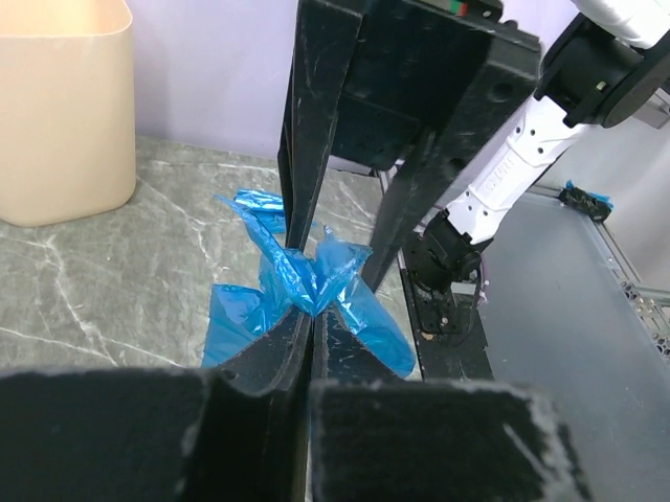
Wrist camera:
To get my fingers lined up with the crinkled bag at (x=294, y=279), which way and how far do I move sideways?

Left: 0.3 in.

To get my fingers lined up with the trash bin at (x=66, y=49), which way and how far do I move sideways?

Left: 10.0 in.

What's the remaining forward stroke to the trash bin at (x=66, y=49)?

12.3 in.

